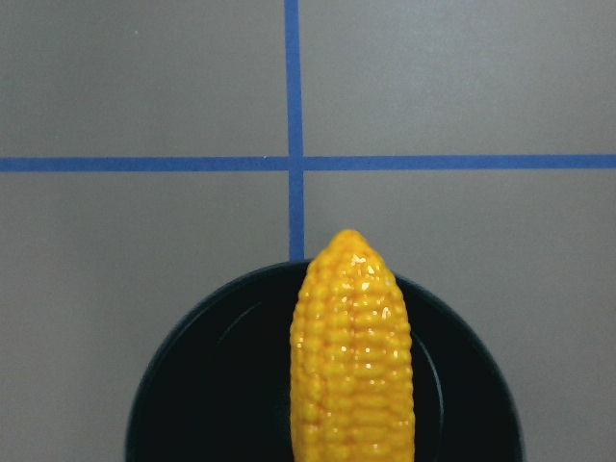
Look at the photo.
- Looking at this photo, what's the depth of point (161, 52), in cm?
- 31.1 centimetres
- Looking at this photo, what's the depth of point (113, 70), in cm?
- 30.9 centimetres
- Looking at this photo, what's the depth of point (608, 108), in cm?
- 30.7 centimetres
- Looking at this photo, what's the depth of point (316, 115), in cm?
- 30.5 centimetres
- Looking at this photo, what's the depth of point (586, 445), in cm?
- 27.7 centimetres
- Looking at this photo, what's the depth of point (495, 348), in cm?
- 28.5 centimetres
